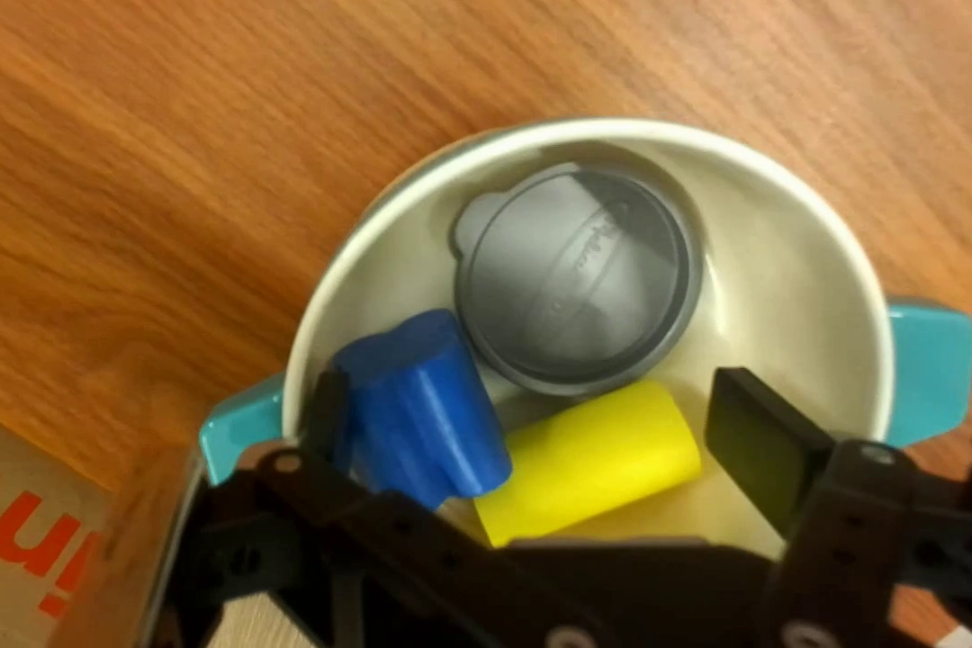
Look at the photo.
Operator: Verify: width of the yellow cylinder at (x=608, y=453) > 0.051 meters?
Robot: no
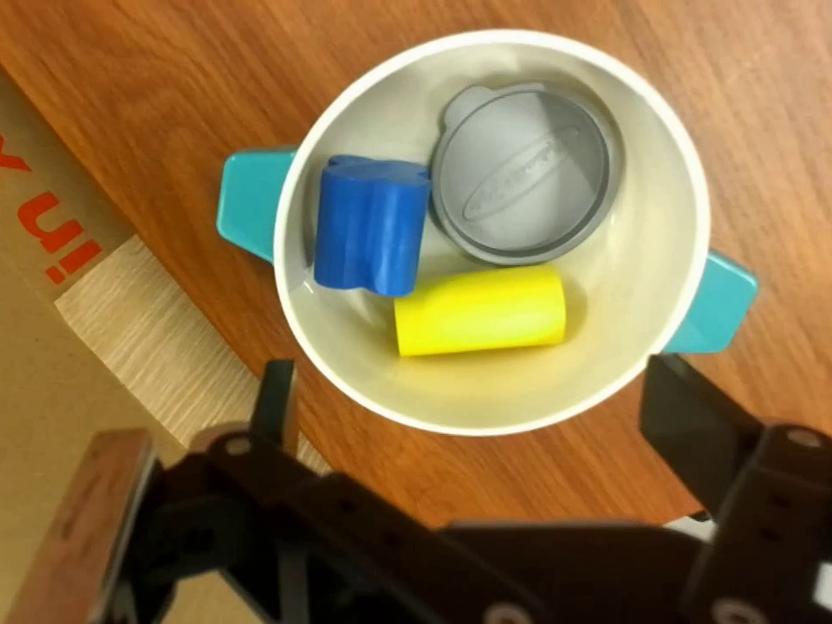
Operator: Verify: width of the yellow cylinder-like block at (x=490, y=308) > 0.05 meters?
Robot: no
